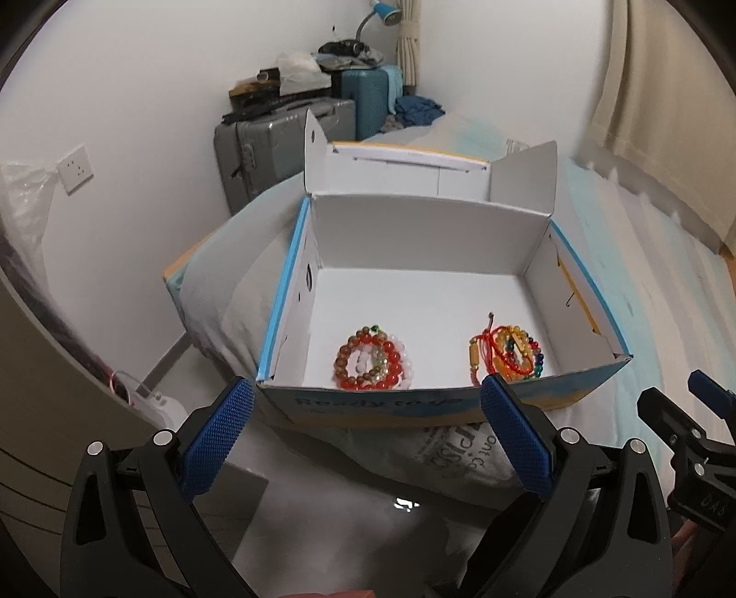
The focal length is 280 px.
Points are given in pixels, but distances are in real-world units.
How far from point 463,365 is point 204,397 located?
0.853 metres

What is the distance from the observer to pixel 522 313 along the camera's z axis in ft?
1.195

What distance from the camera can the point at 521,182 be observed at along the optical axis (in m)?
0.405

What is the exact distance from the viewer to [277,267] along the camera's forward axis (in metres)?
0.406

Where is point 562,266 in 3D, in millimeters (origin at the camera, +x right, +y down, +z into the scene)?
(258, -47, 306)

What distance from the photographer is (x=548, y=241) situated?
337 millimetres

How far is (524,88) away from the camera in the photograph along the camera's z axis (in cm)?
84.6

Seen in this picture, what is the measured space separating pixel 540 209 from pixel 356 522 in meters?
0.826

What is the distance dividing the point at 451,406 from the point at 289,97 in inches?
35.90

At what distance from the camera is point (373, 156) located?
0.504 metres

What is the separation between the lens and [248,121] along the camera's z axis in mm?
612

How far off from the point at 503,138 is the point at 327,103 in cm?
75.3

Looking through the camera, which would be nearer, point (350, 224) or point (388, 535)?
point (350, 224)

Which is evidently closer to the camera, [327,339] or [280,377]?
[280,377]

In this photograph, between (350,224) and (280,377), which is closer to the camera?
(280,377)

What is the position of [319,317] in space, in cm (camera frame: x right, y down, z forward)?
(-5.8, 1.8, 35.0)

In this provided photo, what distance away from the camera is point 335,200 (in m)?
0.322

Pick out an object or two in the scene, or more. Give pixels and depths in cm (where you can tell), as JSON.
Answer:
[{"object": "open cardboard box", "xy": [533, 400]}, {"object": "box lid", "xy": [414, 169], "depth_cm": 51.6}]
